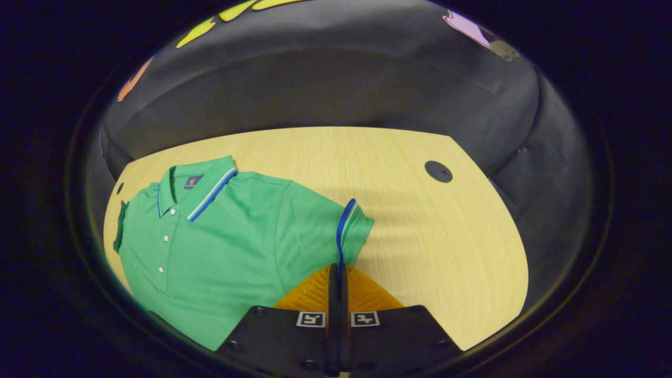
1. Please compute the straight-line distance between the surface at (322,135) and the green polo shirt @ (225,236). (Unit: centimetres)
24
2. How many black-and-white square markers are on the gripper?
Two
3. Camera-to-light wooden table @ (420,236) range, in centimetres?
16
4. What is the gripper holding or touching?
The shirt's sleeve edge
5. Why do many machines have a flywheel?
A flywheel stores rotational energy and helps keep the machine's speed steady.
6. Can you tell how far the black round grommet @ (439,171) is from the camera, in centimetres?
24
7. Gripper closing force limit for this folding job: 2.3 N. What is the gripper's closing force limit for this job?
The gripper's closing force limit is 2.3 N.
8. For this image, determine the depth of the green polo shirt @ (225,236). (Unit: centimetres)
15
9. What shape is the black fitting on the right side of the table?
Round
